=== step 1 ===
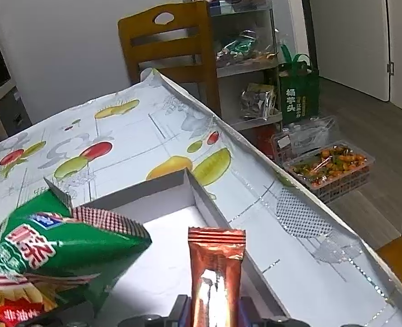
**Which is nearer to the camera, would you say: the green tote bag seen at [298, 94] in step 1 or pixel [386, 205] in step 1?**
pixel [386, 205] in step 1

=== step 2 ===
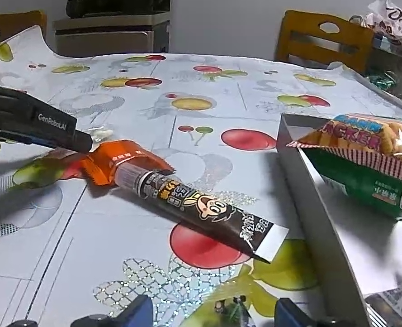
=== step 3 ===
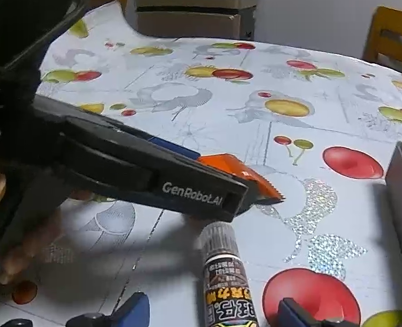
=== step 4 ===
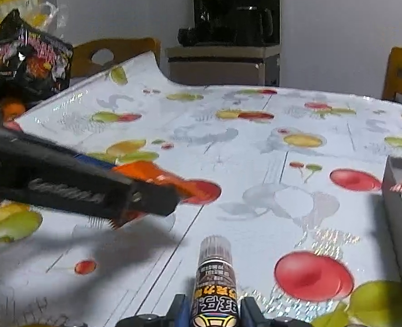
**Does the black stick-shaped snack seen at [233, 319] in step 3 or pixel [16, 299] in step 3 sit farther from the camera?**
pixel [16, 299] in step 3

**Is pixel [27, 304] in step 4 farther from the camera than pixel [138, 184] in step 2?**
no

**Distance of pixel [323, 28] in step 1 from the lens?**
around 2.54 metres

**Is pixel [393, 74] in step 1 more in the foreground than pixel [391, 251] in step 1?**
no

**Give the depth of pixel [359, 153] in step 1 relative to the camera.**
around 1.51 metres

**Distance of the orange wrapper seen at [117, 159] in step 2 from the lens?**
around 0.27 metres

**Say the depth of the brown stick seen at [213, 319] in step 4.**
around 0.12 metres

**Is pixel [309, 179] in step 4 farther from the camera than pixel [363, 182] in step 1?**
no

